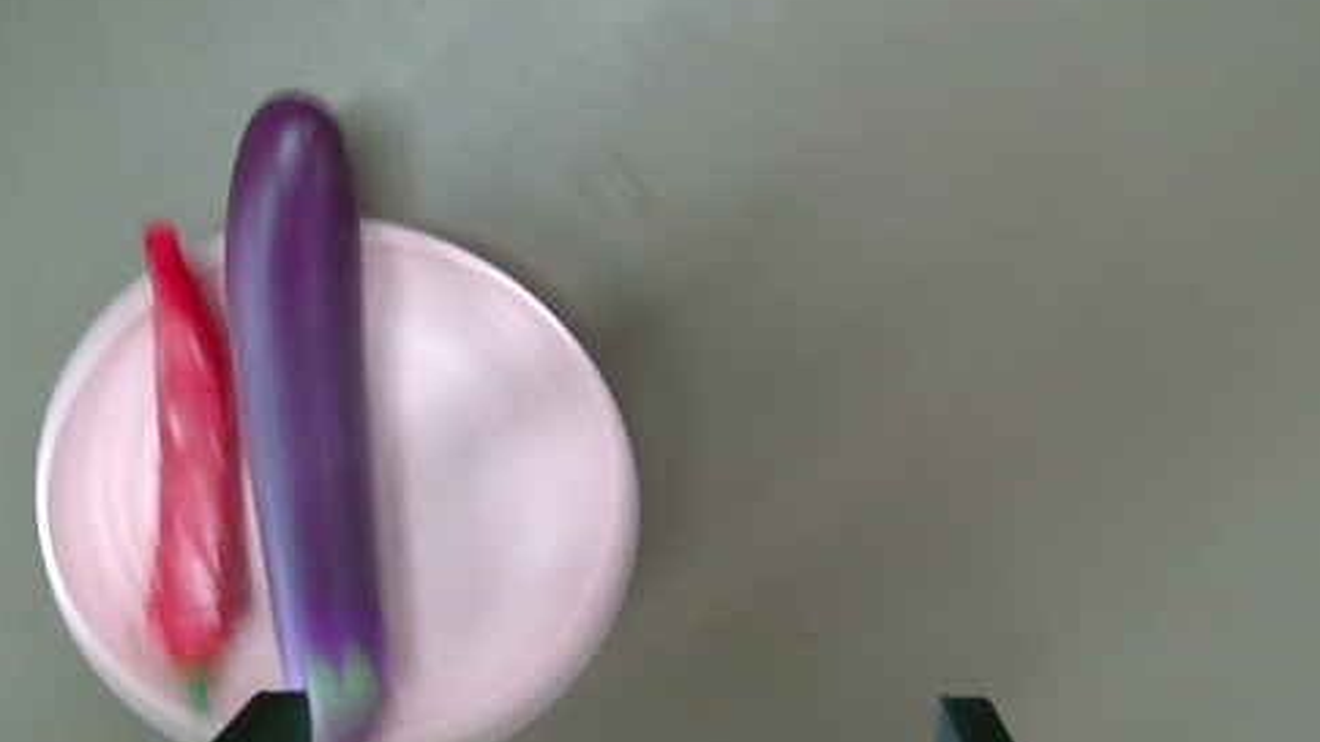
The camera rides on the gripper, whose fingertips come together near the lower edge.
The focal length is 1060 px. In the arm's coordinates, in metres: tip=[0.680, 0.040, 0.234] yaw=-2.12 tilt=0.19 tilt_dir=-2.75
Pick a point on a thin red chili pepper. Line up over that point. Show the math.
Thin red chili pepper: pixel (200, 549)
Going straight down, the gripper lands at: (573, 371)
Offset right in the picture ≈ -0.131 m
Offset up in the picture ≈ -0.053 m
Picture right, in the arm's axes = (cos(yaw), sin(yaw)) = (cos(-2.12), sin(-2.12)) = (-0.522, -0.853)
Picture up, in the arm's axes = (-sin(yaw), cos(yaw)) = (0.853, -0.522)
Move = offset right × picture right + offset up × picture up = -0.131 × (-0.522, -0.853) + (-0.053) × (0.853, -0.522) = (0.023, 0.139) m
Target = tip + move = (0.680, 0.040) + (0.023, 0.139) = (0.703, 0.179) m
Distance to move = √(0.023² + 0.139²) = 0.141 m
Lined up to begin with (within 0.02 m)? 0.141 ≥ 0.02, so no
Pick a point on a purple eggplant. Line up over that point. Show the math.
Purple eggplant: pixel (295, 325)
Going straight down, the gripper lands at: (573, 371)
Offset right in the picture ≈ -0.086 m
Offset up in the picture ≈ 0.028 m
Picture right, in the arm's axes = (cos(yaw), sin(yaw)) = (cos(-2.12), sin(-2.12)) = (-0.522, -0.853)
Picture up, in the arm's axes = (-sin(yaw), cos(yaw)) = (0.853, -0.522)
Move = offset right × picture right + offset up × picture up = -0.086 × (-0.522, -0.853) + 0.028 × (0.853, -0.522) = (0.069, 0.059) m
Target = tip + move = (0.680, 0.040) + (0.069, 0.059) = (0.749, 0.099) m
Distance to move = √(0.069² + 0.059²) = 0.091 m
Lined up to begin with (within 0.02 m)? 0.091 ≥ 0.02, so no
